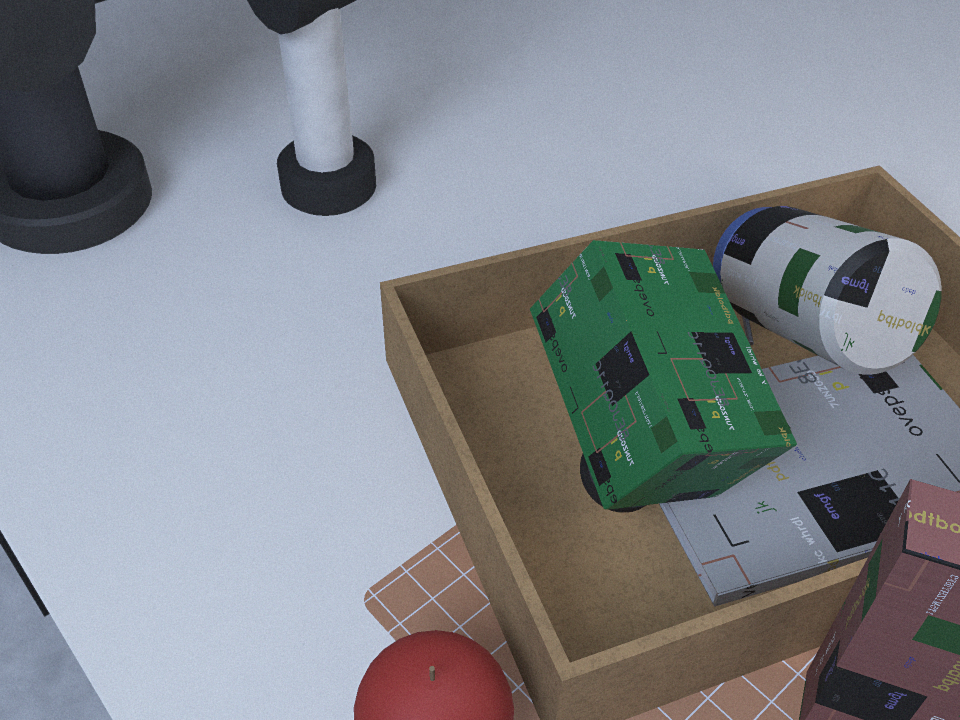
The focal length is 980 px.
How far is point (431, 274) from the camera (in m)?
0.663
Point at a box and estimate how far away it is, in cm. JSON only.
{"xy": [657, 375], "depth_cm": 52.4}
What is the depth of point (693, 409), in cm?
52.4
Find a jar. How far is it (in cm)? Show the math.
Position in the image: (830, 286)
Opposite edges: (806, 349), (844, 222)
Span in pixels = √((844 - 806)² + (349 - 222)²) = 133 px
True span ≈ 8.4 cm
Distance from the camera = focal length · true span / span in pixels = 980 · 8.4 / 133 = 61.9 cm
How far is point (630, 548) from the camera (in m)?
0.599
